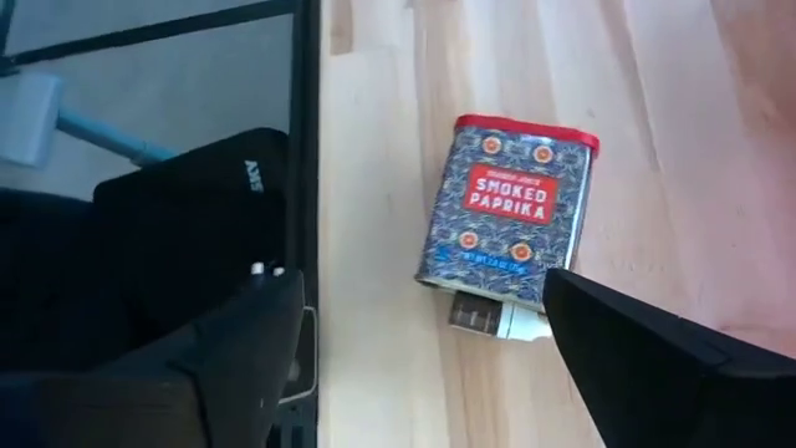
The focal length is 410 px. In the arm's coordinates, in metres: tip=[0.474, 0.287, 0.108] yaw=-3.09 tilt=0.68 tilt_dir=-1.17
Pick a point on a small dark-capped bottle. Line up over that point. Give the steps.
Small dark-capped bottle: at (494, 319)
Going straight down, the gripper lands at: (469, 310)
Error right in the image ≈ 0.012 m
Error up in the image ≈ -0.005 m
Image right, in the arm's axes = (cos(yaw), sin(yaw)) = (cos(-3.09), sin(-3.09)) = (-0.999, -0.052)
Image up, in the arm's axes = (-sin(yaw), cos(yaw)) = (0.052, -0.999)
Move = error right · image right + error up · image up = 0.012 · (-0.999, -0.052) + (-0.005) · (0.052, -0.999) = (-0.012, 0.004) m
Goal = tip + move = (0.474, 0.287) + (-0.012, 0.004) = (0.462, 0.291) m
Distance to move = √((-0.012)² + 0.004²) = 0.013 m
Lined up already (within 0.02 m)? 0.013 < 0.02, so yes
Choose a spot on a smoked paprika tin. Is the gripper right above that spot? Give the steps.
Smoked paprika tin: at (505, 213)
Going straight down, the gripper lands at: (469, 310)
Error right in the image ≈ 0.020 m
Error up in the image ≈ 0.039 m
Image right, in the arm's axes = (cos(yaw), sin(yaw)) = (cos(-3.09), sin(-3.09)) = (-0.999, -0.052)
Image up, in the arm's axes = (-sin(yaw), cos(yaw)) = (0.052, -0.999)
Move = error right · image right + error up · image up = 0.020 · (-0.999, -0.052) + 0.039 · (0.052, -0.999) = (-0.018, -0.040) m
Goal = tip + move = (0.474, 0.287) + (-0.018, -0.040) = (0.456, 0.247) m
Distance to move = √((-0.018)² + (-0.040)²) = 0.044 m
Lined up (within 0.02 m)? 0.044 ≥ 0.02, so no
